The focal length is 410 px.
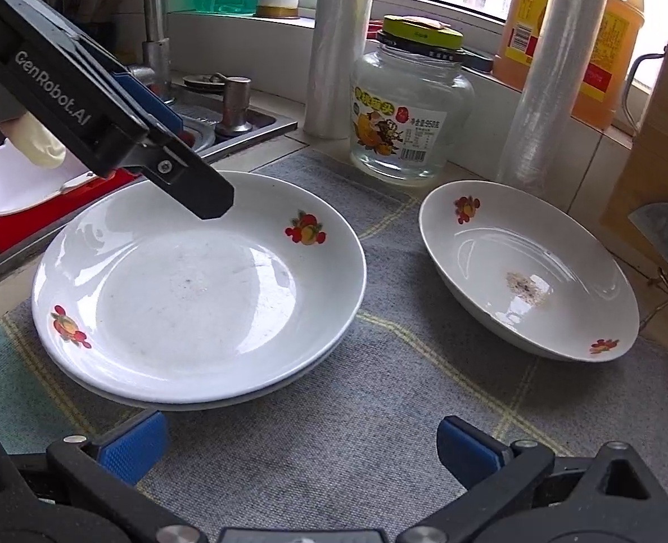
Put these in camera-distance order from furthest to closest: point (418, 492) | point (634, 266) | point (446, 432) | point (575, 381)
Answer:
point (634, 266) > point (575, 381) > point (418, 492) > point (446, 432)

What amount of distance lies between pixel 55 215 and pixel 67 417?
0.663 feet

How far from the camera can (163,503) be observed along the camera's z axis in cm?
14.4

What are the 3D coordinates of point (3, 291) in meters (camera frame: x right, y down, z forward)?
(-0.229, 0.007, 0.225)

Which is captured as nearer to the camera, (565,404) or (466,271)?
(565,404)

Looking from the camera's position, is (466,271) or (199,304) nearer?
(199,304)

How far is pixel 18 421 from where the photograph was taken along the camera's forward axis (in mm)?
157

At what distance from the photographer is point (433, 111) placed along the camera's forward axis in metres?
0.34

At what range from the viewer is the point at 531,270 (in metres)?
0.30

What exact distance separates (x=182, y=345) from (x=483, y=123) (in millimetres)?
373

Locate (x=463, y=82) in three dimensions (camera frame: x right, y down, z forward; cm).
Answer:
(12.1, -17.7, 34.8)

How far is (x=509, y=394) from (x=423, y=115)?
23.5 centimetres

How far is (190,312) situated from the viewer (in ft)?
0.72

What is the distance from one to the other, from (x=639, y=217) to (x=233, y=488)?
345mm

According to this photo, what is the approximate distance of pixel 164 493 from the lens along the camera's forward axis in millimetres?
148

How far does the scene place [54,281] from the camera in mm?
194

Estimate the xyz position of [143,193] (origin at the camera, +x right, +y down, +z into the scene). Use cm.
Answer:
(-12.8, -5.6, 26.1)

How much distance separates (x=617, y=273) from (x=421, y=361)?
0.20m

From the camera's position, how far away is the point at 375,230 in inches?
12.74

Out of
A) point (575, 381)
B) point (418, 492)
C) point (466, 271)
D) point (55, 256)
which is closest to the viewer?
point (418, 492)

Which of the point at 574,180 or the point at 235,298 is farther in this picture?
the point at 574,180

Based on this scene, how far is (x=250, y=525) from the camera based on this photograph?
0.483ft

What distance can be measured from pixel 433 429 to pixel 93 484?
17.4cm
